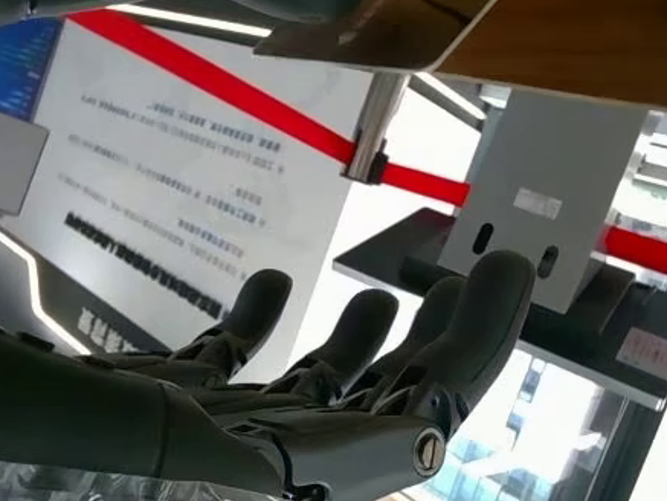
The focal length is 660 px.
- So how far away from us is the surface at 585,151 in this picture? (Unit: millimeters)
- 918 mm
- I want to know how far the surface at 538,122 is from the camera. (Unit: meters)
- 0.956 m
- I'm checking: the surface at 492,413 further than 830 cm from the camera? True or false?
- false
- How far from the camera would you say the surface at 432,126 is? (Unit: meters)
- 3.635 m
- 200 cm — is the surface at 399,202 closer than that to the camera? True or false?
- false
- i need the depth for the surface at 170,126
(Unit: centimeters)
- 408.8 cm
